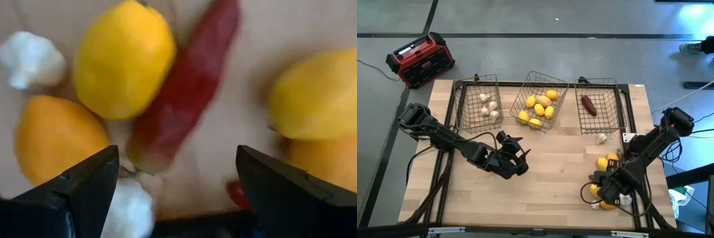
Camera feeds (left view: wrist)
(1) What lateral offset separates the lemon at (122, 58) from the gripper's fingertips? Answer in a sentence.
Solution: To line the gripper up with the lemon at (122, 58), it needs to move 1.1 inches left.
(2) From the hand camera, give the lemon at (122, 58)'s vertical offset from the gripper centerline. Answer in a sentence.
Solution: From the hand camera's perspective, the lemon at (122, 58) is offset from the gripper centerline by 1.8 inches up.
